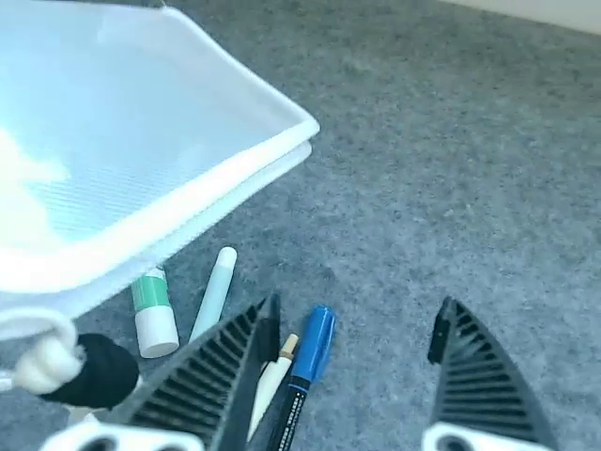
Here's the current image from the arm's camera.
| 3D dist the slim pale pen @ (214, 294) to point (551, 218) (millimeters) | 221 |
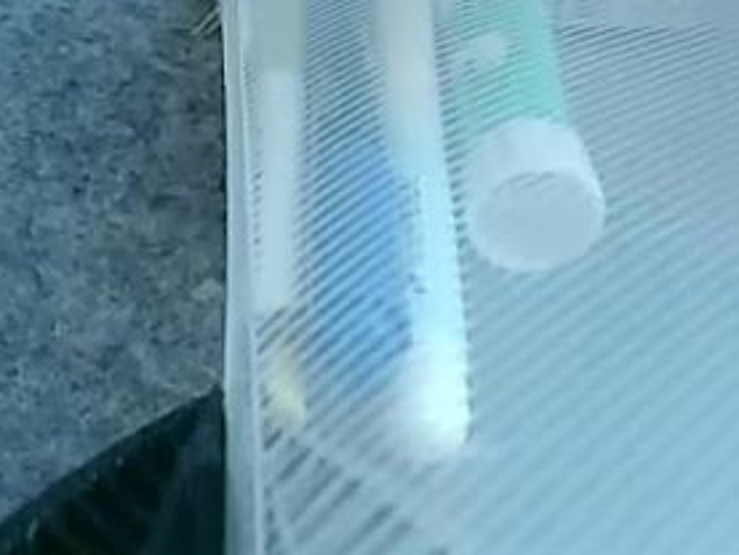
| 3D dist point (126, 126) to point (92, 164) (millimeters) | 11 |
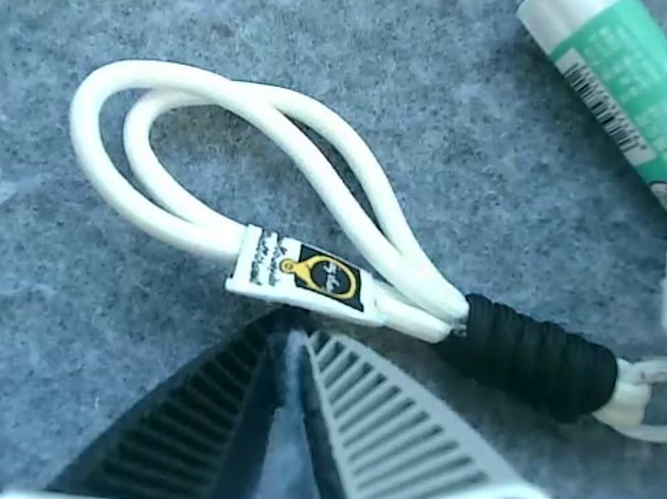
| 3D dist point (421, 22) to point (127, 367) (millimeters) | 112 |
